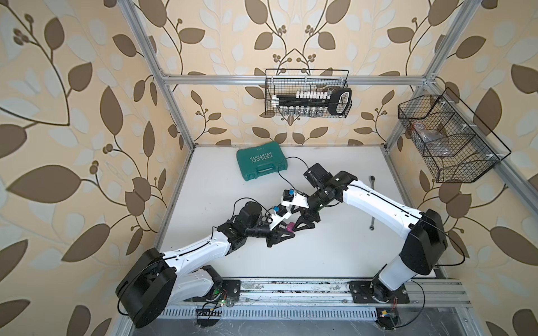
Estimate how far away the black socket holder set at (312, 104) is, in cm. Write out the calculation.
Edges: (311, 91), (312, 117)
Real size ≈ 11.5 cm
Apparent size = √((312 − 311)² + (117 − 91)²) = 26 px
Focal length ≈ 210 px
Distance = focal length × real size / apparent size = 210 × 11.5 / 26 = 92.9 cm
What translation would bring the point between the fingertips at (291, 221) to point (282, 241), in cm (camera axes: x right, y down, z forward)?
-3.6, 6.4, -2.2
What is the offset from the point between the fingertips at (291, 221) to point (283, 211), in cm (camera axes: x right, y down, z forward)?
-3.4, -5.4, -7.9
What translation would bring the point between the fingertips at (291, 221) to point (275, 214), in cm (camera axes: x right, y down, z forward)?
-5.8, -4.3, -7.5
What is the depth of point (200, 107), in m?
1.076
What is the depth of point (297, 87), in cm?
95.8
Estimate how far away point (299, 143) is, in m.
1.266
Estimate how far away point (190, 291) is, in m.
0.551
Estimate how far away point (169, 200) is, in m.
1.056
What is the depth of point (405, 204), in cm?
99.2
